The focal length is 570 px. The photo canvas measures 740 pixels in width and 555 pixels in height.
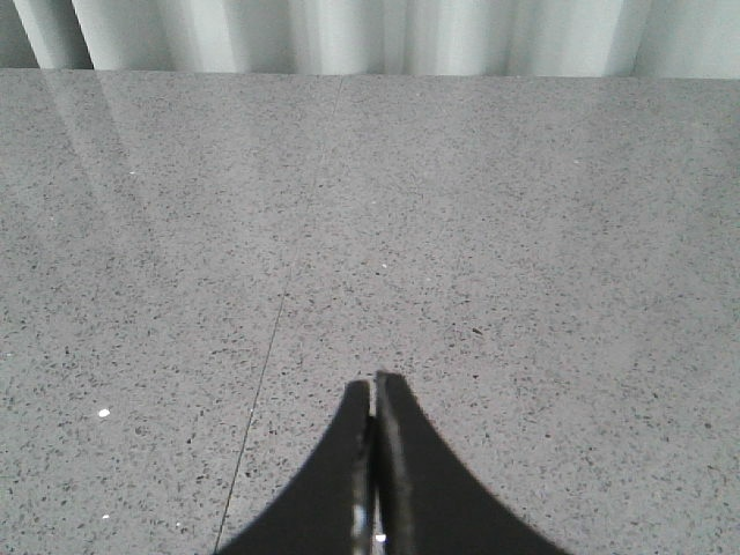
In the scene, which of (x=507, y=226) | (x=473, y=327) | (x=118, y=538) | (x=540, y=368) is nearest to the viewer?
(x=118, y=538)

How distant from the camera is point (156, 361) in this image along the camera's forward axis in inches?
13.05

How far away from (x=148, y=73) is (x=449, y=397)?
1.665 feet

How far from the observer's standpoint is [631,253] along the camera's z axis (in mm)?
395

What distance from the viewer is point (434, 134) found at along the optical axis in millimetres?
520

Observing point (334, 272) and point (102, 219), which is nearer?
point (334, 272)

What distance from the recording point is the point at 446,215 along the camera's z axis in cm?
43.0

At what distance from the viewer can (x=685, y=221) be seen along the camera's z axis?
1.383 ft

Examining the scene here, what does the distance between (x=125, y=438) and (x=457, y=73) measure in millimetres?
495

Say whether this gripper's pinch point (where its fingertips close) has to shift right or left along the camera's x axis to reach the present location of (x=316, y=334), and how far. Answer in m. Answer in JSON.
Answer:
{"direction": "left", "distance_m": 0.033}

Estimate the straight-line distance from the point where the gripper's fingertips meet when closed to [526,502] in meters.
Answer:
0.185

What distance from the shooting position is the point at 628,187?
17.87 inches

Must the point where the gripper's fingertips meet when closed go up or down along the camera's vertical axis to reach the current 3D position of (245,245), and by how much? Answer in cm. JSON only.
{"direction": "up", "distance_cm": 4.5}

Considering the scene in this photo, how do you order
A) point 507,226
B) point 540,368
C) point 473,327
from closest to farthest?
point 540,368 < point 473,327 < point 507,226

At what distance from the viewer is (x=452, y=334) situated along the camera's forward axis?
34.3 cm

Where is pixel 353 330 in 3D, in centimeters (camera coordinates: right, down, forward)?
(-0.8, 4.0, 34.6)

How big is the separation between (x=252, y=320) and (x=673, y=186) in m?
0.343

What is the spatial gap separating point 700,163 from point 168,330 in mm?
437

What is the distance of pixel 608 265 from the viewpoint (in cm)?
38.7

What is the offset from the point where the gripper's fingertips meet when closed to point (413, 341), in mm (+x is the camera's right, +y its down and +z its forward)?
(25, 14, 223)

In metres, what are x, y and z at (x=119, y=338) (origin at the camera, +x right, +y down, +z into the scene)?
(-0.149, 0.045, 0.345)

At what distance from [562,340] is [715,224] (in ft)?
0.573

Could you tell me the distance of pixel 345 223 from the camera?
1.394ft

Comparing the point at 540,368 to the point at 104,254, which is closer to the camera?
the point at 540,368

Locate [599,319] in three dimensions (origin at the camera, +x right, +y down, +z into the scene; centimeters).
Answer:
(14.3, 3.4, 35.1)

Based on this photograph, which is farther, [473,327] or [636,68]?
[636,68]

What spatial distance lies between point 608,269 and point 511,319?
8.5 cm
